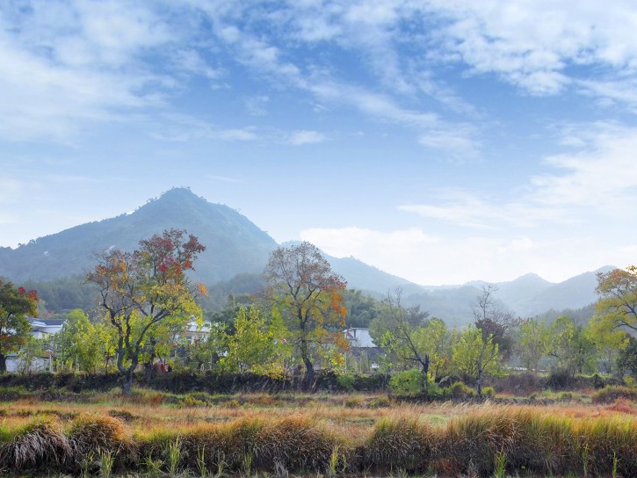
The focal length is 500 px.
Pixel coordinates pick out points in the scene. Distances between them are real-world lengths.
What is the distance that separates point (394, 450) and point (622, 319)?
33330 millimetres

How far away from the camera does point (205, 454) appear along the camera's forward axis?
36.9ft

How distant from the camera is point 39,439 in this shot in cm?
1068

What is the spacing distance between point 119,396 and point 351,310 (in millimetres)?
55113

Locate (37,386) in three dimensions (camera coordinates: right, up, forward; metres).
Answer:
(-14.46, -7.58, 25.83)

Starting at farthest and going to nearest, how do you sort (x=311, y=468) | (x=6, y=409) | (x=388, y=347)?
(x=388, y=347), (x=6, y=409), (x=311, y=468)

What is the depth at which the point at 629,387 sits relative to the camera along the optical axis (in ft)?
95.3

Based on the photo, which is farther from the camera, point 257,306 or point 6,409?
point 257,306

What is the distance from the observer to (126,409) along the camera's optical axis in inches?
699

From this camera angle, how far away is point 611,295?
38874 millimetres

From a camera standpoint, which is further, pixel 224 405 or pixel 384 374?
pixel 384 374

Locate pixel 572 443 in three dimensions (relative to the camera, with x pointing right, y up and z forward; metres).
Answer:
(5.89, -4.74, 11.69)

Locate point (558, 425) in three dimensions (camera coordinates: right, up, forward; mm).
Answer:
(5674, -4423, 11920)

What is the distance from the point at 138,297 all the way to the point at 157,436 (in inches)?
620

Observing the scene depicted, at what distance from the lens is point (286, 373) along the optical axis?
96.1ft

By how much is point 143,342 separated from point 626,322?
113 feet

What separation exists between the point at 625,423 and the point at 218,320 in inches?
1514

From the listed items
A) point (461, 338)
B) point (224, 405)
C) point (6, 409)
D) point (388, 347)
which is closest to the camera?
point (6, 409)

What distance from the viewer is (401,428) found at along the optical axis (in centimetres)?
1186

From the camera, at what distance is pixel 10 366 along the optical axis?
158 feet

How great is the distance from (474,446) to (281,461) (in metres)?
4.50

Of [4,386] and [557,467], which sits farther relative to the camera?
[4,386]

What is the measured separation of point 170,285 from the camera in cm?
2590
